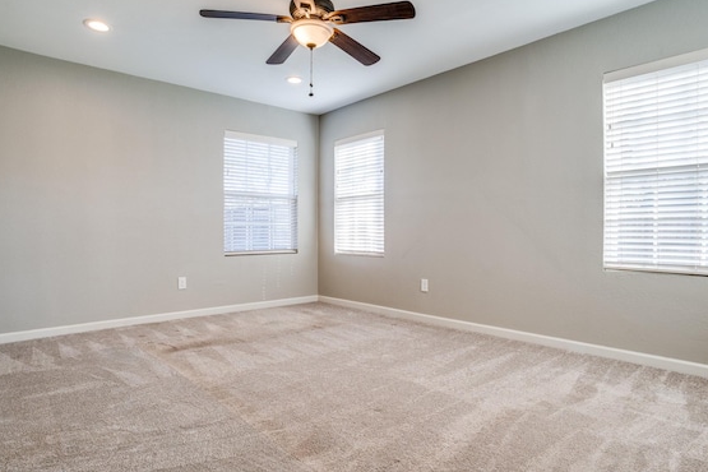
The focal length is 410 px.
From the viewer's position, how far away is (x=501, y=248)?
11.9 feet

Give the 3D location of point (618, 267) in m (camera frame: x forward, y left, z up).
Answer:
(2.94, -1.94, -0.23)

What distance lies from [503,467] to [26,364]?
3.29 metres

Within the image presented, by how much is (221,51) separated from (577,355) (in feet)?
12.6

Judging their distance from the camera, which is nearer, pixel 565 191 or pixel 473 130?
pixel 565 191

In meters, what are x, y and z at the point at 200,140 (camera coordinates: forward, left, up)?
(4.72, 1.71, 1.07)

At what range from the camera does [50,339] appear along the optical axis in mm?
3744

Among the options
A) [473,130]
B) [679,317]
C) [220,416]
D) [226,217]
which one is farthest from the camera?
[226,217]

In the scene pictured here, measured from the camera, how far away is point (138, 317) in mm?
4315

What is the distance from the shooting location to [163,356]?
323 centimetres

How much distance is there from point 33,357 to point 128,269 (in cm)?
120

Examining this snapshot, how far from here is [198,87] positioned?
15.1ft

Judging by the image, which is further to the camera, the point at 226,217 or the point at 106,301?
the point at 226,217

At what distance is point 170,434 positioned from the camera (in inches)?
78.3

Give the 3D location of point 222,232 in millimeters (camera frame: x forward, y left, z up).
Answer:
(4877, 1523, 37)

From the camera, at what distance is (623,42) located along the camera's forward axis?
289 cm

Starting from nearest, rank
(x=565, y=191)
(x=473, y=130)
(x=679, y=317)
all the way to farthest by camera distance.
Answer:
1. (x=679, y=317)
2. (x=565, y=191)
3. (x=473, y=130)

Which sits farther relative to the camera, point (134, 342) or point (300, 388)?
point (134, 342)

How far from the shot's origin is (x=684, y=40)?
2620 millimetres

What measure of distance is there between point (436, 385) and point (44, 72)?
4.28m

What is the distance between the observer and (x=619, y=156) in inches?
116

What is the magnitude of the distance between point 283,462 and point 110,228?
3.38 metres

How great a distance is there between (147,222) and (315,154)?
7.51 ft
